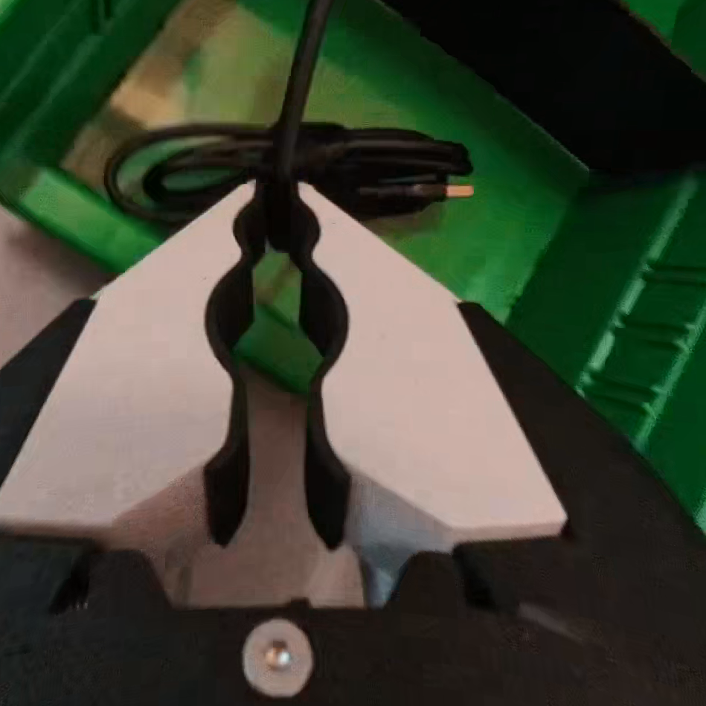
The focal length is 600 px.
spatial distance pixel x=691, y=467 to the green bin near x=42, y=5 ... 202 mm
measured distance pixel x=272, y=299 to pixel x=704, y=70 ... 201 mm
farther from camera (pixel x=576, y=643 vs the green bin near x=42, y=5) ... the green bin near x=42, y=5
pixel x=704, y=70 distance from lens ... 250 mm
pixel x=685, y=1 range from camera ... 280 mm
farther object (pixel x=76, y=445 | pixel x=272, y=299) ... pixel x=272, y=299
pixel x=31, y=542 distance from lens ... 63 mm
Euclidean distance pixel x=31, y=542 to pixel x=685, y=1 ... 343 mm
